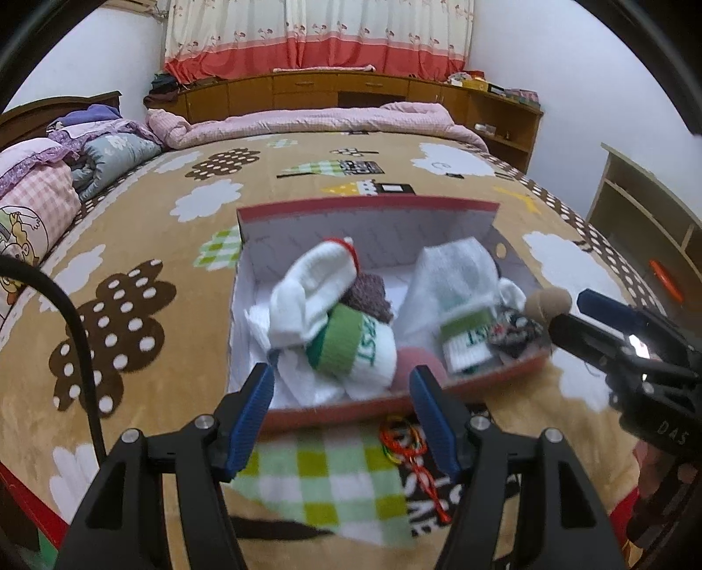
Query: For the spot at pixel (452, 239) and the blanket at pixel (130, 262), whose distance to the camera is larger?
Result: the blanket at pixel (130, 262)
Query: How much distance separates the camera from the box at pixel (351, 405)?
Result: approximately 14.8 cm
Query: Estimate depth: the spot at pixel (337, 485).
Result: approximately 14.5 cm
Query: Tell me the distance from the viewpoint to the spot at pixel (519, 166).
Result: approximately 156.9 cm
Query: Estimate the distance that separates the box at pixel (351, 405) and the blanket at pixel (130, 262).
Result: approximately 40.4 cm
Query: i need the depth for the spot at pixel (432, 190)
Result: approximately 47.6 cm
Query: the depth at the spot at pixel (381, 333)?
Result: approximately 18.1 cm
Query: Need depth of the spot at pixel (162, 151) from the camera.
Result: approximately 88.9 cm
